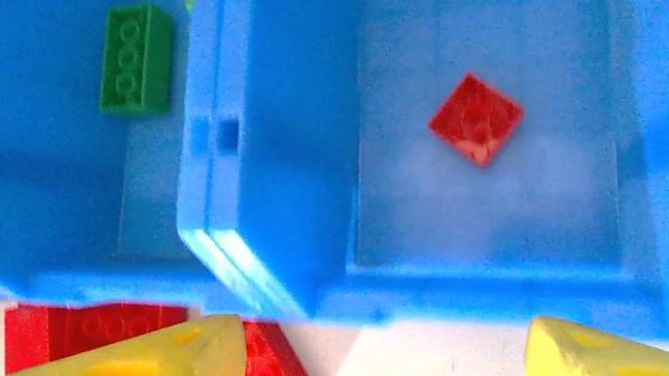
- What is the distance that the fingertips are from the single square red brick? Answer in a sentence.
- The gap from the gripper tips to the single square red brick is around 0.140 m.
